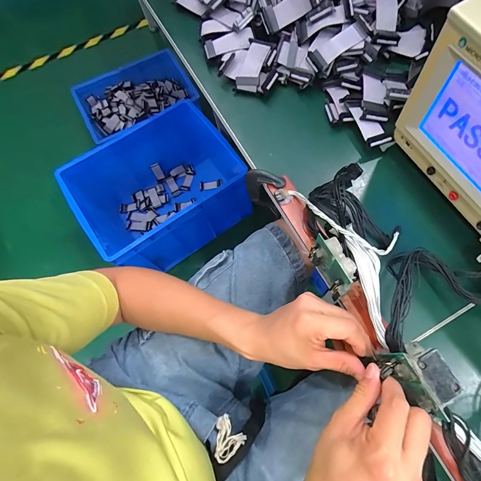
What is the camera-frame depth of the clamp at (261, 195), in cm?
44.9
